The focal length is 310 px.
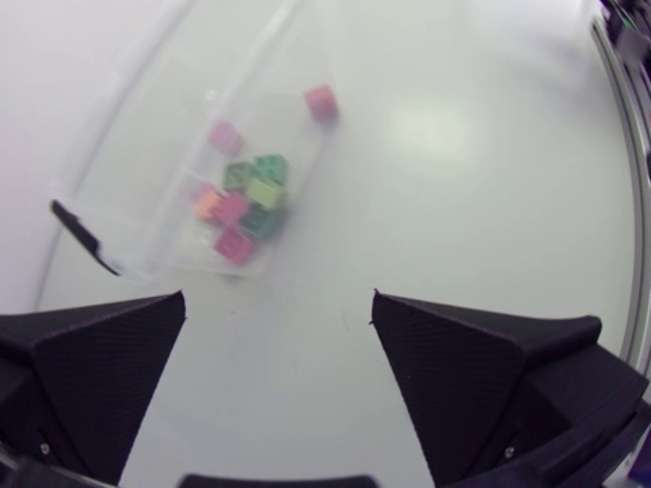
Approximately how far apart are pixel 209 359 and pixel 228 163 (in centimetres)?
22.3

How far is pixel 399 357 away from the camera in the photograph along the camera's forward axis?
92 millimetres

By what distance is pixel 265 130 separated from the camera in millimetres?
225

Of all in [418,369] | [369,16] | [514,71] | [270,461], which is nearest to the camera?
[418,369]

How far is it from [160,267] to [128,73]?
0.59 meters

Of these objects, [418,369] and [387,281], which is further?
[387,281]

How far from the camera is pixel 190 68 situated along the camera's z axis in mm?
454

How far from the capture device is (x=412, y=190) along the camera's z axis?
0.981 ft

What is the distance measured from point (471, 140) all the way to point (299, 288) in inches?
9.51

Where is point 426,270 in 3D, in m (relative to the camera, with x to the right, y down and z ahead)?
(0.095, 0.025, 0.277)

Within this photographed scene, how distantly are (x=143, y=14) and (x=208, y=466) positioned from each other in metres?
0.84

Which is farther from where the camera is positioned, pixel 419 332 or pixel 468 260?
pixel 468 260

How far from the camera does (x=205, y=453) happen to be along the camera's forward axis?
27.2 centimetres

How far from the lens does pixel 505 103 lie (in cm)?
29.4

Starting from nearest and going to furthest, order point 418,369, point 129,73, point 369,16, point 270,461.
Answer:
point 418,369 → point 270,461 → point 369,16 → point 129,73

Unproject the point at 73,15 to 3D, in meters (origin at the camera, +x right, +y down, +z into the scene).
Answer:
(-0.461, -0.436, 0.308)

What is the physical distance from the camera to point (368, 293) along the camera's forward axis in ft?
0.93

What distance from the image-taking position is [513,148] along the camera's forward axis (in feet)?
0.92

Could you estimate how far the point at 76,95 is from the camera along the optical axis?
0.40 meters

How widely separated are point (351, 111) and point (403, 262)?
0.609 ft

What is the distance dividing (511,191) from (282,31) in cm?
25.8

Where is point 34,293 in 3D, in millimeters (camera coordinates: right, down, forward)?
(-579, 119, 409)
